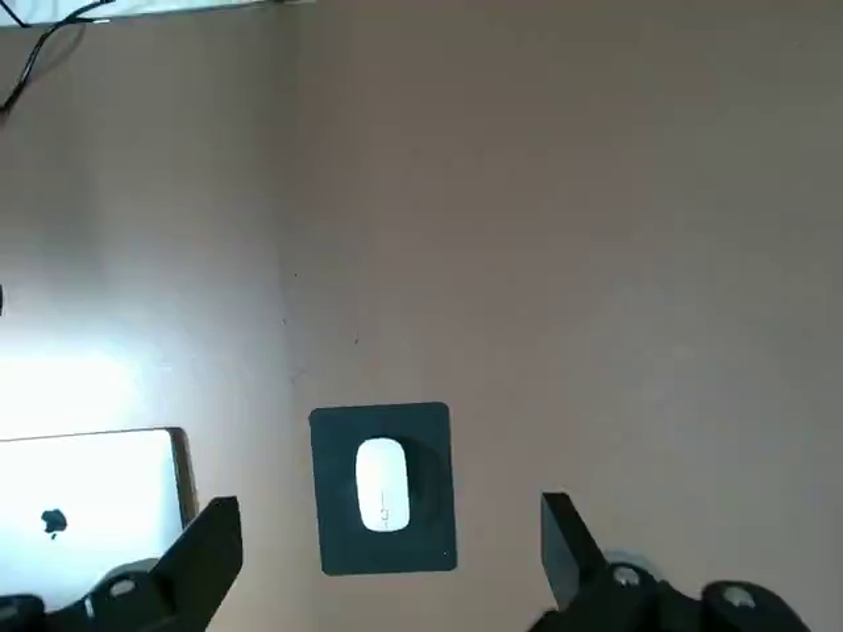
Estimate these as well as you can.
(1) How wide is the mouse, for grasping purposes?
Solution: Maybe 5.9 cm.
(2) What is the distance between the camera and the mouse?
Solution: It's roughly 58.0 cm from the lens.
(3) Report the longest visible dimension of the mouse.
Solution: Somewhere around 10.8 cm.
